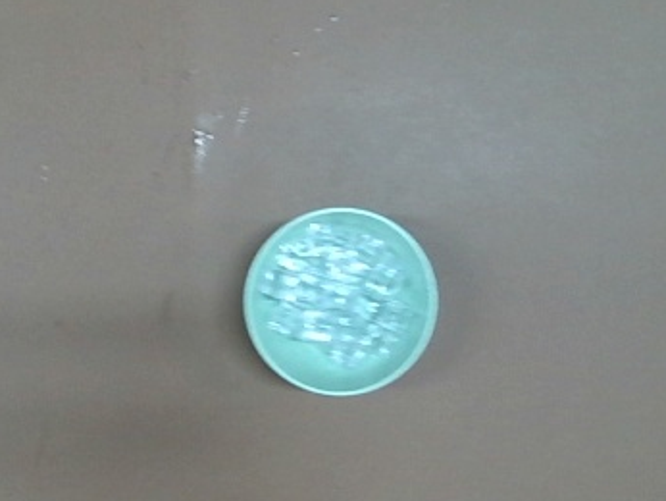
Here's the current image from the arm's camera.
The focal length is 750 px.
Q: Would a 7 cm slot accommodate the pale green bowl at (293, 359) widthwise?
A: No
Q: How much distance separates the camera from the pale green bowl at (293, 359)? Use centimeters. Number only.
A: 56.3
